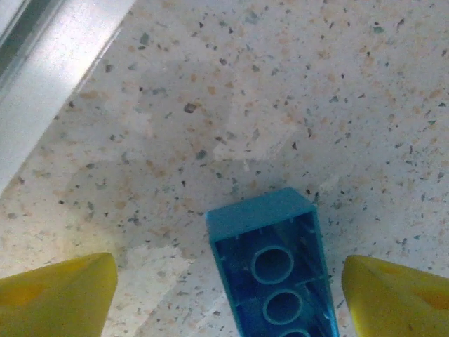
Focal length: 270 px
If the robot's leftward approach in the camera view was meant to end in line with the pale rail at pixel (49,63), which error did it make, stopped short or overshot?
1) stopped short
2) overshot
1
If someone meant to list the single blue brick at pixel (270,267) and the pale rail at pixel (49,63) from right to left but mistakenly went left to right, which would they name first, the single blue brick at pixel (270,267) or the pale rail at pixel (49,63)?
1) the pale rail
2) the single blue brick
1
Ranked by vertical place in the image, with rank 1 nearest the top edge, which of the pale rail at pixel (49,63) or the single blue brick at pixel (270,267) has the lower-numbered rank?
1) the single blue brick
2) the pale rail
2
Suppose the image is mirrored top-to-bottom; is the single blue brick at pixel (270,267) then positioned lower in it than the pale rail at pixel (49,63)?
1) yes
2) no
2
